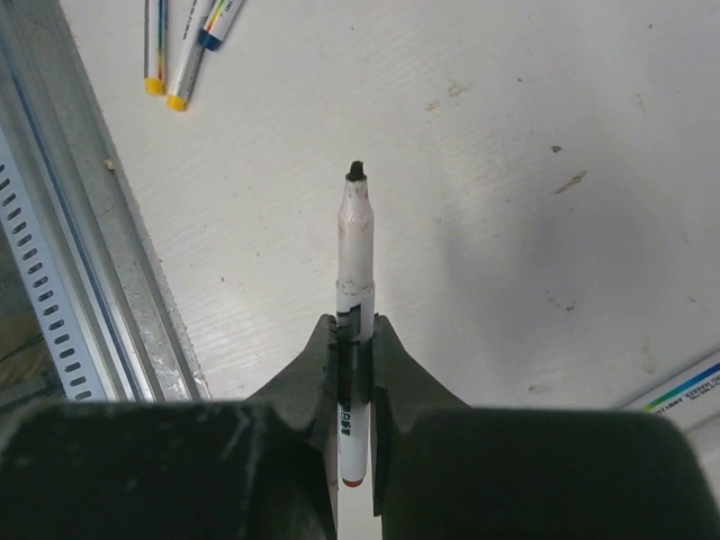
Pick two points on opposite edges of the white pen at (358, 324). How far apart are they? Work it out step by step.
Real size ≈ 1.0 cm
Endpoints: (338, 324), (372, 324)
Apparent size = 372 - 338 = 34 px
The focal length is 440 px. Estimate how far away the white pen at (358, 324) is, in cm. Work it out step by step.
Depth = focal length * real size / apparent size = 440 * 1.0 / 34 = 12.9 cm
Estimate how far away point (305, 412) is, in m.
0.071
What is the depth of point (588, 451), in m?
0.032
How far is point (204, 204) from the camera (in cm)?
25.8
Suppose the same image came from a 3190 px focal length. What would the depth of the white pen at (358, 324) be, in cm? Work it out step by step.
Depth = focal length * real size / apparent size = 3190 * 1.0 / 34 = 93.8 cm
